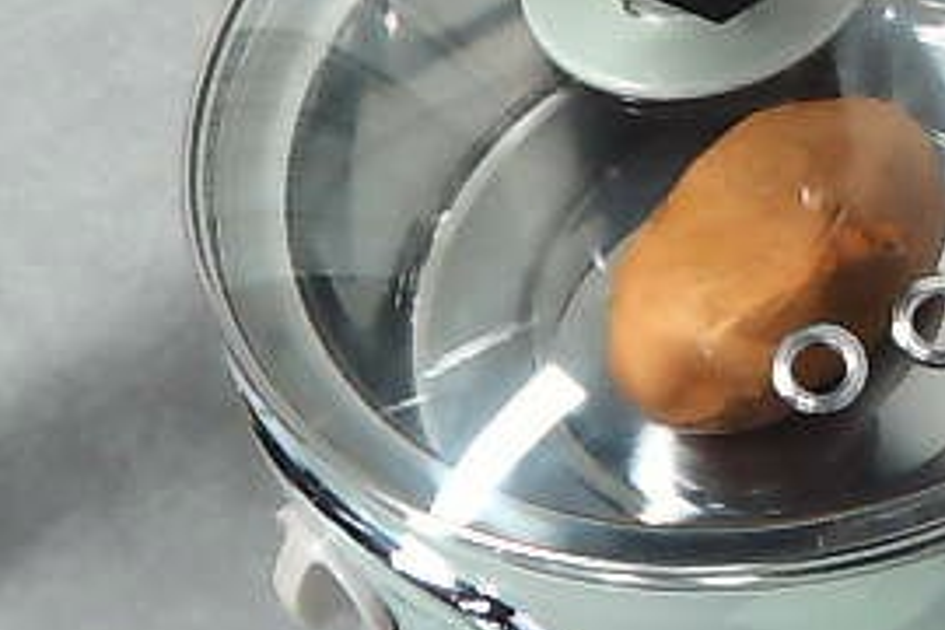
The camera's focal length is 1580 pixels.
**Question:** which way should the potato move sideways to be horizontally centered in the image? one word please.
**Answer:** left

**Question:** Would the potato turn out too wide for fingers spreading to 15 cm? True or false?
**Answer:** false

